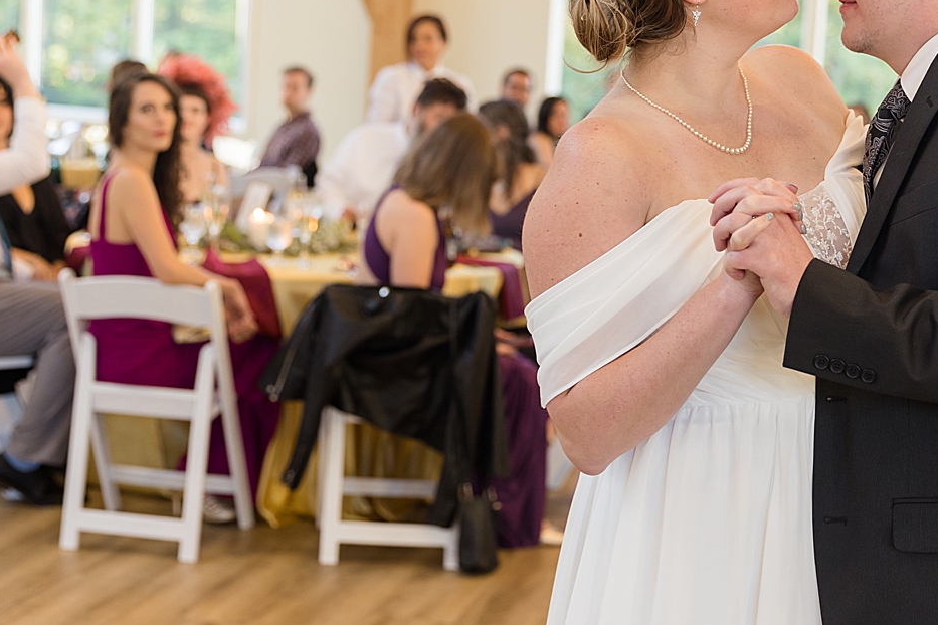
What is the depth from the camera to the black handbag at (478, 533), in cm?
411.3
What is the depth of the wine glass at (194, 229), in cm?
491.8
